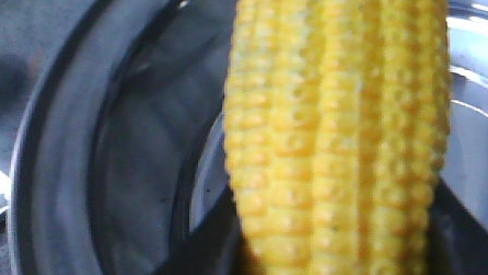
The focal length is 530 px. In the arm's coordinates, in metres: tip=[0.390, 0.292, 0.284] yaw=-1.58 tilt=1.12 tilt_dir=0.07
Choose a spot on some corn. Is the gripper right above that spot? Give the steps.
Corn: at (339, 84)
Where the gripper would land: (321, 208)
Gap right in the image ≈ 0.010 m
Gap up in the image ≈ -0.002 m
Image right, in the arm's axes = (cos(yaw), sin(yaw)) = (cos(-1.58), sin(-1.58)) = (-0.009, -1.000)
Image up, in the arm's axes = (-sin(yaw), cos(yaw)) = (1.000, -0.009)
Move = gap right × image right + gap up × image up = 0.010 × (-0.009, -1.000) + (-0.002) × (1.000, -0.009) = (-0.002, -0.010) m
Goal = tip + move = (0.390, 0.292) + (-0.002, -0.010) = (0.388, 0.282) m
Distance to move = √((-0.002)² + (-0.010)²) = 0.010 m
Lined up (within 0.02 m)? 0.010 < 0.02, so yes
